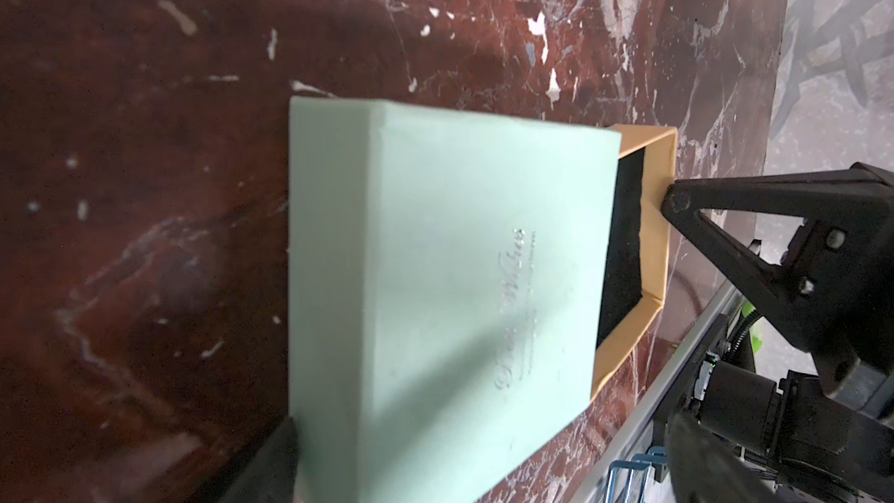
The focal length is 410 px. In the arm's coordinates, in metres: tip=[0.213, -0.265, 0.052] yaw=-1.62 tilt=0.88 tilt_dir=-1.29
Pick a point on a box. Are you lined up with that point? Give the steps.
Box: pixel (453, 211)
Going straight down, the gripper lands at: (468, 428)
Error right in the image ≈ -0.004 m
Error up in the image ≈ 0.050 m
Image right, in the arm's axes = (cos(yaw), sin(yaw)) = (cos(-1.62), sin(-1.62)) = (-0.049, -0.999)
Image up, in the arm's axes = (-sin(yaw), cos(yaw)) = (0.999, -0.049)
Move = error right × image right + error up × image up = -0.004 × (-0.049, -0.999) + 0.050 × (0.999, -0.049) = (0.050, 0.002) m
Target = tip + move = (0.213, -0.265) + (0.050, 0.002) = (0.263, -0.263) m
Distance to move = √(0.050² + 0.002²) = 0.050 m
Lined up (within 0.02 m)? 0.050 ≥ 0.02, so no
